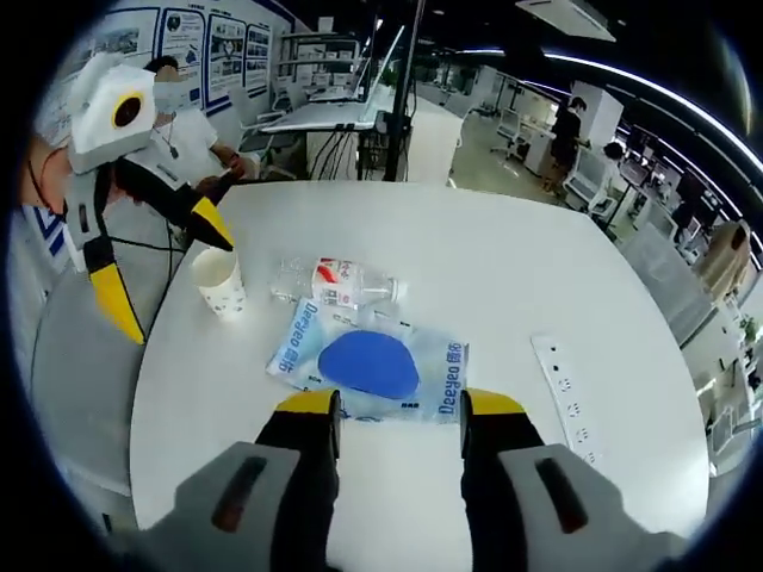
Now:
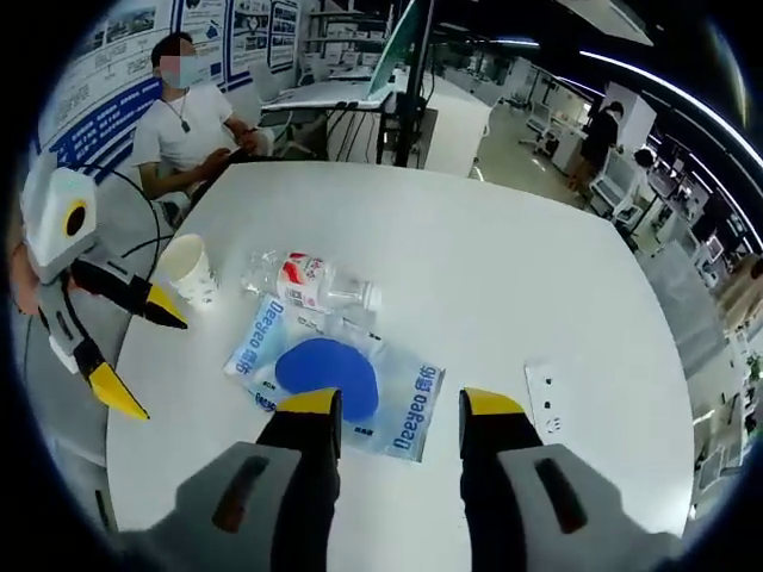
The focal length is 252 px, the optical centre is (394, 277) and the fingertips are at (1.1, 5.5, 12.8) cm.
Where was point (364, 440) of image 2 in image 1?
[412, 412]
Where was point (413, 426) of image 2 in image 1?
[452, 392]
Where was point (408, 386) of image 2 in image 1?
[441, 361]
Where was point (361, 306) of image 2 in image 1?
[389, 300]
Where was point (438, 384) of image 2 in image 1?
[466, 355]
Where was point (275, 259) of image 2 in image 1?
[300, 266]
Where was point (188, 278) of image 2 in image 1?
[224, 285]
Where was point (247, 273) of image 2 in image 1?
[273, 280]
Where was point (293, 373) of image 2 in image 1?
[336, 365]
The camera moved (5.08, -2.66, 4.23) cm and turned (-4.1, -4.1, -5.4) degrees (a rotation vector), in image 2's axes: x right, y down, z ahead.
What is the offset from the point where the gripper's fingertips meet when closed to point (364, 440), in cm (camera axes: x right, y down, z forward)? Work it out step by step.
Match in image 1: (412, 412)
Lens distortion: too large to triangulate
Depth by eye ≈ 19.6 cm
Right of the camera ≈ -2.8 cm
Down from the camera ≈ 15.0 cm
From the fingertips = (right, down, depth) - fingertips = (-2.8, 15.0, 19.6) - (1.1, 5.5, 12.8) = (-3.9, 9.5, 6.8) cm
Between the fingers? no
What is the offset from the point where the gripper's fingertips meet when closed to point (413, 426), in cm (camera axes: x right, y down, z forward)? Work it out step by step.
Match in image 1: (452, 392)
Lens distortion: too large to triangulate
Depth by eye ≈ 20.3 cm
Right of the camera ≈ 1.7 cm
Down from the camera ≈ 13.7 cm
From the fingertips = (right, down, depth) - fingertips = (1.7, 13.7, 20.3) - (1.1, 5.5, 12.8) = (0.6, 8.2, 7.5) cm
Between the fingers? no
